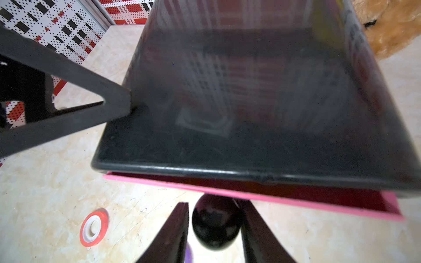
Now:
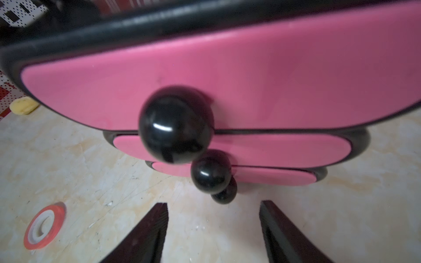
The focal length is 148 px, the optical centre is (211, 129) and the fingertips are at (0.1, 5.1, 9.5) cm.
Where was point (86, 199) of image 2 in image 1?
[123, 206]
